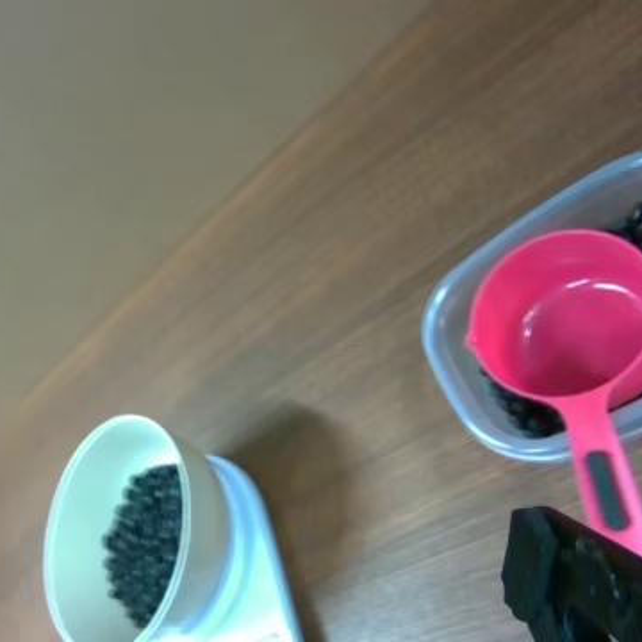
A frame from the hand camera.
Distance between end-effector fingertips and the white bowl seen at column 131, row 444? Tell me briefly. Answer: Looks like 39.8 cm.
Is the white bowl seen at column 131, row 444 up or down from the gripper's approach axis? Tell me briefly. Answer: You'd move down.
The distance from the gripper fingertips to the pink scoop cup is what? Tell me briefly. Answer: Close to 28.0 cm.
